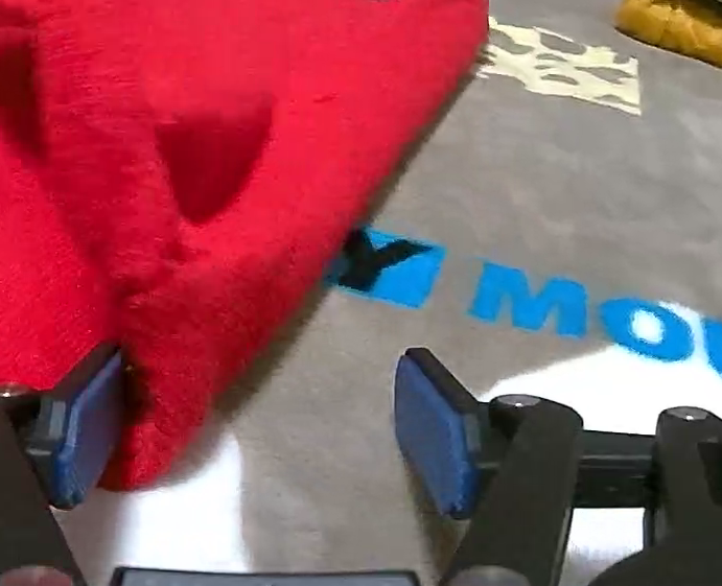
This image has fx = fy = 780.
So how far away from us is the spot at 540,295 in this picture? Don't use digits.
twenty-one centimetres
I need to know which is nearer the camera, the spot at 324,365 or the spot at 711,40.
the spot at 324,365
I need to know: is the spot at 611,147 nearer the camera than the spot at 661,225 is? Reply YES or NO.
NO
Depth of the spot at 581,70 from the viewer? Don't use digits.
forty centimetres
